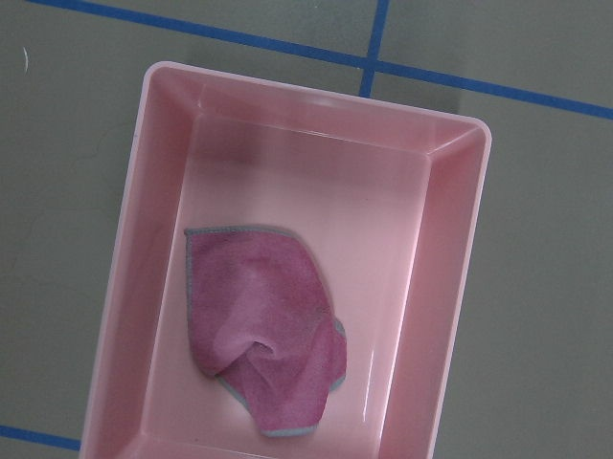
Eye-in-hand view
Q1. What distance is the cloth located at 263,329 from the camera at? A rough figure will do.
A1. 39 centimetres.

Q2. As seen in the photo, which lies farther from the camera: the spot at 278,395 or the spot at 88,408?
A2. The spot at 278,395.

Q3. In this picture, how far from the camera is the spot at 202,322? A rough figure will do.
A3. 40 centimetres.

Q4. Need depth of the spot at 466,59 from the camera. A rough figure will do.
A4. 41 centimetres.

